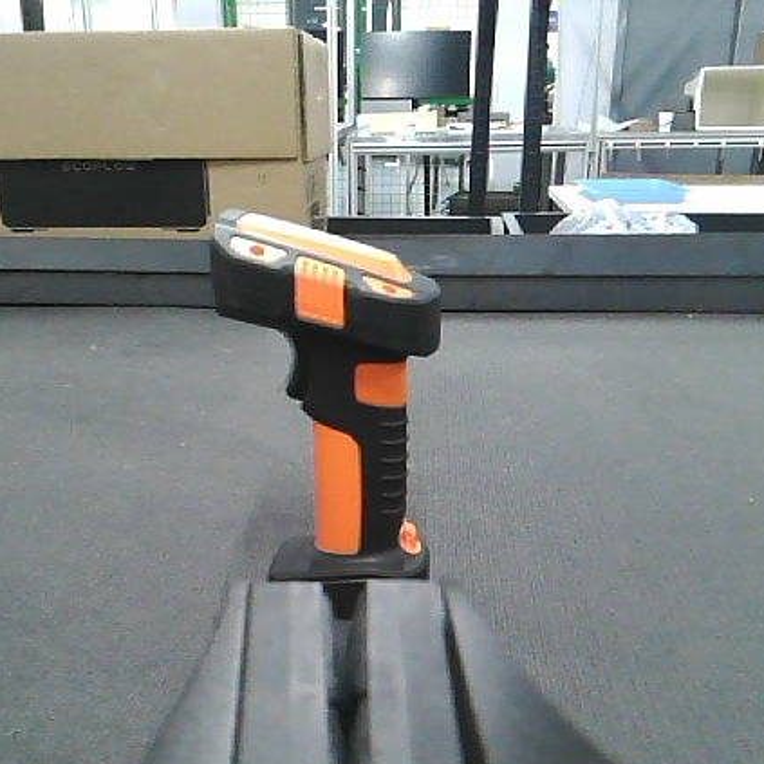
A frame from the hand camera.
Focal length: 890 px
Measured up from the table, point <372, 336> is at 0.14 m.
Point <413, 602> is 0.18 m above the table.
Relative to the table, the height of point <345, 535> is 0.04 m.
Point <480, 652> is 0.18 m above the table.
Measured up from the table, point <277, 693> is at 0.18 m.
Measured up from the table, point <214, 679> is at 0.18 m.
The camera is 0.24 m above the table.
